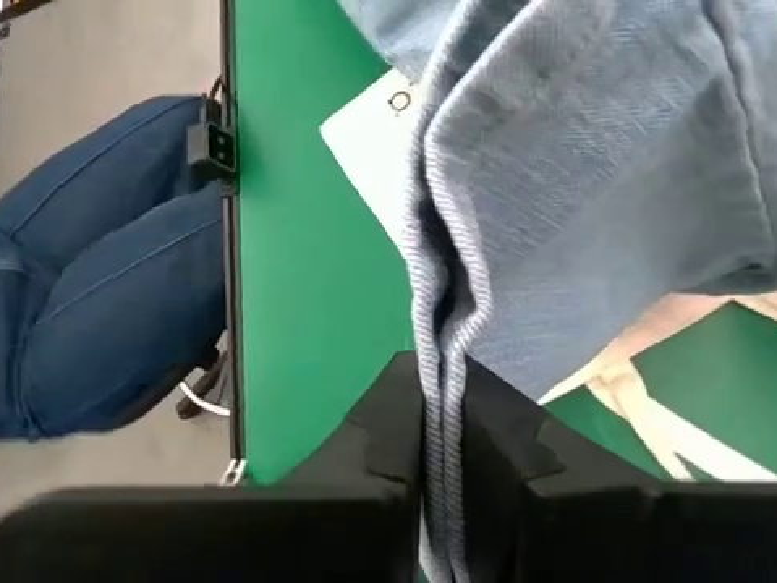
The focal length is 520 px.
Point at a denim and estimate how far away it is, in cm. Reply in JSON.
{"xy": [65, 297], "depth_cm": 72.2}
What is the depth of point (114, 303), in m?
0.70
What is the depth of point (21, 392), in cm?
69.1
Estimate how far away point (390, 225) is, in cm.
49.2
